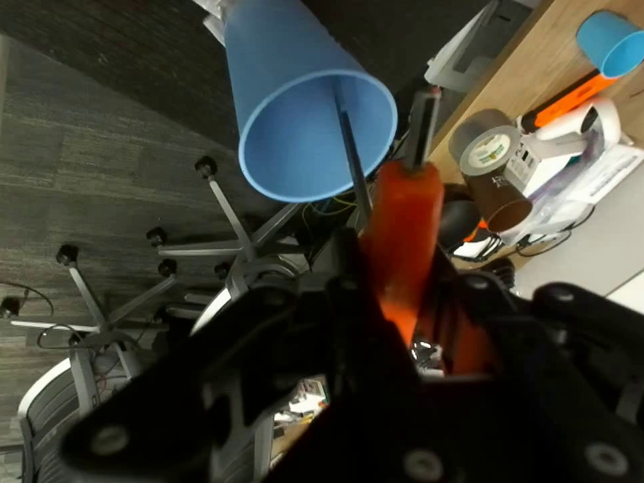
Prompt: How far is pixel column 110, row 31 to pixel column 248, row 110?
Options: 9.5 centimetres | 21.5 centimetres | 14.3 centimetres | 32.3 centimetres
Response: 14.3 centimetres

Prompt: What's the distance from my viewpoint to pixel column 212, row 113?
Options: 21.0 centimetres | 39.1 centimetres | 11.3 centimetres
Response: 39.1 centimetres

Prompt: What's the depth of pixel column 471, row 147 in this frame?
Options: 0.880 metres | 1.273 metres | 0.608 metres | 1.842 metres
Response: 0.880 metres

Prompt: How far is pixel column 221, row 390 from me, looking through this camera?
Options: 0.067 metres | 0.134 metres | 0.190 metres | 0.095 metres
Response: 0.095 metres

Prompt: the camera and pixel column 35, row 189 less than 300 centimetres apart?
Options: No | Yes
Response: Yes

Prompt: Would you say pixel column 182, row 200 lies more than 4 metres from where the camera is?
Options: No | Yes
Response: No

